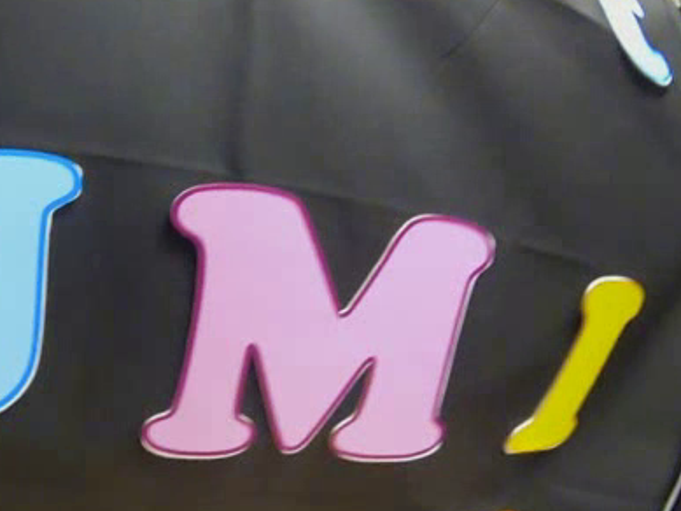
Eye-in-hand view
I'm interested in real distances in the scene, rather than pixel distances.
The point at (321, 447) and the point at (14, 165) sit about 46.1 centimeters from each other.
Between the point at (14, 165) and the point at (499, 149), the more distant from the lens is the point at (499, 149).
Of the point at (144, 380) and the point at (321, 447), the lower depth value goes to the point at (144, 380).
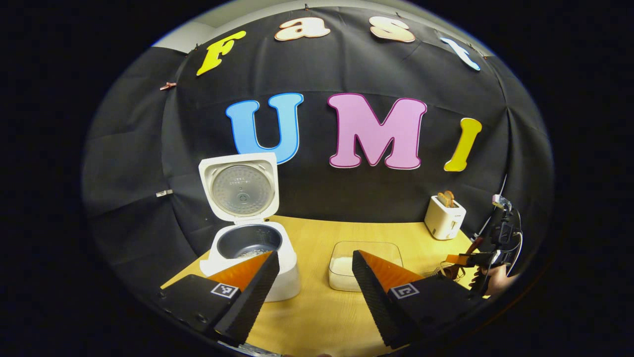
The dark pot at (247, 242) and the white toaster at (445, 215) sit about 77.8 centimeters from each other.
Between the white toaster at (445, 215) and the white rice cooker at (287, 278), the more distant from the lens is the white toaster.
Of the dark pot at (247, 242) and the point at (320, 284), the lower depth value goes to the point at (320, 284).
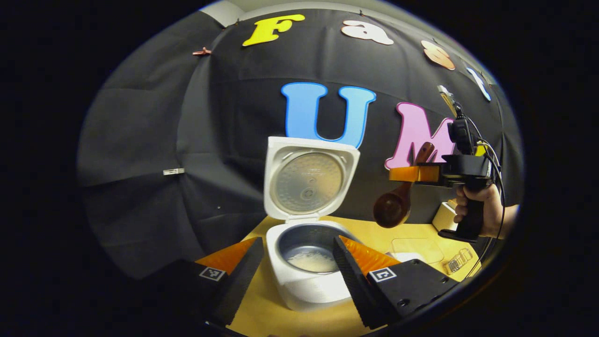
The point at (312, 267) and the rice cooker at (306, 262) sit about 2.5 centimeters from each other.
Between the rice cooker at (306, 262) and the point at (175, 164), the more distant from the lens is the point at (175, 164).
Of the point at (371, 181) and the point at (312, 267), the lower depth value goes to the point at (312, 267).
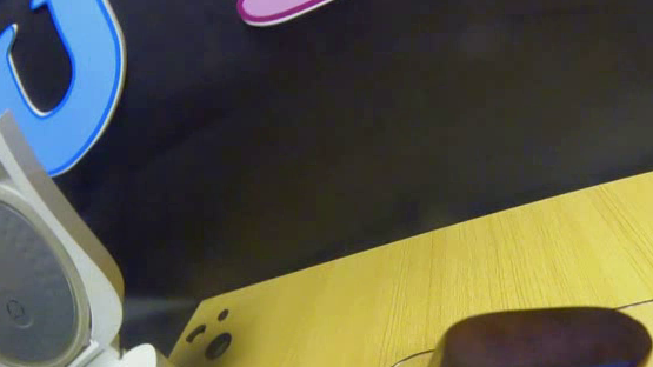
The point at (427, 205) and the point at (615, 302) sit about 24.7 centimeters from each other.
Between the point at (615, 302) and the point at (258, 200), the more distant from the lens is the point at (258, 200).
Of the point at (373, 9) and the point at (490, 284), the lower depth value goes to the point at (373, 9).
